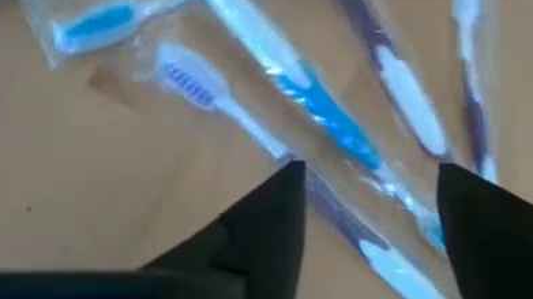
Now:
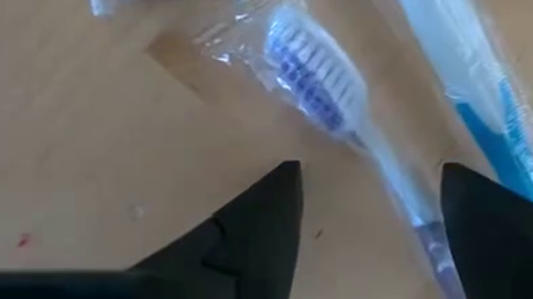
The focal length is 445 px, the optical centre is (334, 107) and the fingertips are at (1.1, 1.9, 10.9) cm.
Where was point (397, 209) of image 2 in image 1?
[259, 149]
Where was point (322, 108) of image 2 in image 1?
[198, 95]
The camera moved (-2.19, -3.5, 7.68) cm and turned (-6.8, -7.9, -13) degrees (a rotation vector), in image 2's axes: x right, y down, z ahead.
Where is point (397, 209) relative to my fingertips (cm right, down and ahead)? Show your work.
Match in image 1: (259, 149)
Lens distortion: small
Without the rotation = (259, 149) rotated by (6.8, 7.9, 13) degrees = (319, 85)
Disparity in y = 85 - 209 = -124 px
Pixels from centre = 85 - 107 = -22 px
Depth = (focal length × move down - pixels from centre × move ahead) / disparity = (445 × (-3.5) - (-22) × 7.68) / (-124) = (-1557.5 - (-168.96)) / (-124) = -1388.54 / (-124) = 11.2 cm
Right of the camera = (x - centre x) × depth / focal length = (397 - 334) × 11.2 / 445 = 1.6 cm
Down from the camera = (y - centre y) × depth / focal length = (209 - 107) × 11.2 / 445 = 2.6 cm
From the fingertips = (right, down, depth) - fingertips = (1.6, 2.6, 11.2) - (1.1, 1.9, 10.9) = (0.5, 0.7, 0.3) cm
Between the fingers? yes
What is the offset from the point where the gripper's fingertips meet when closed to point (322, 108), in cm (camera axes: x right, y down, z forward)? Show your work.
Match in image 1: (198, 95)
Lens distortion: small
Without the rotation = (198, 95) rotated by (6.8, 7.9, 13) degrees = (273, 20)
Disparity in y = 20 - 108 = -88 px
Pixels from centre = 20 - 107 = -87 px
Depth = (focal length × move down - pixels from centre × move ahead) / disparity = (445 × (-3.5) - (-87) × 7.68) / (-88) = (-1557.5 - (-668.16)) / (-88) = -889.34 / (-88) = 10.1 cm
Right of the camera = (x - centre x) × depth / focal length = (322 - 334) × 10.1 / 445 = -0.3 cm
Down from the camera = (y - centre y) × depth / focal length = (108 - 107) × 10.1 / 445 = 0.0 cm
From the fingertips = (right, down, depth) - fingertips = (-0.3, 0.0, 10.1) - (1.1, 1.9, 10.9) = (-1.4, -1.9, -0.8) cm
Between the fingers? no
